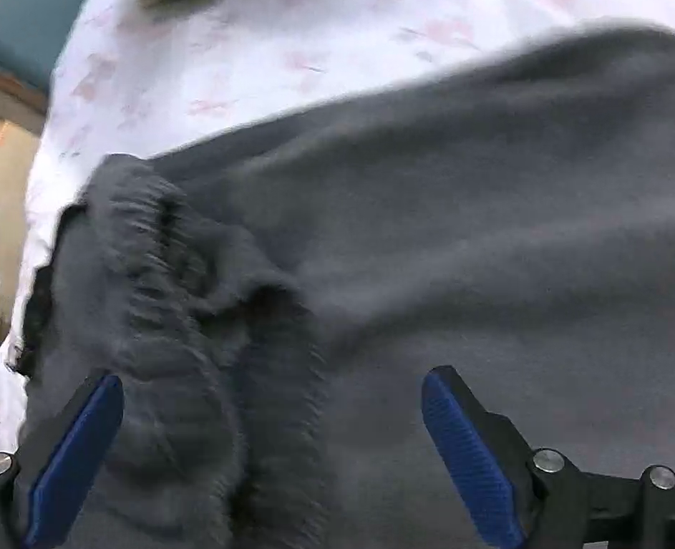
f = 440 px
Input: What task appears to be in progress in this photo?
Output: The gripper appears to be handling or folding a garment laid on a bed-like surface.
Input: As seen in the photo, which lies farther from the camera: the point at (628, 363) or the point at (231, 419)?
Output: The point at (231, 419).
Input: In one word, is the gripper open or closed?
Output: Open
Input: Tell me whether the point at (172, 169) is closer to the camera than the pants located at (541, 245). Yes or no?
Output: No.
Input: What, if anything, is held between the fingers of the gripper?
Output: Nothing appears to be held between the fingers of the gripper.
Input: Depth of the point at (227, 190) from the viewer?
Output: Around 249 mm.
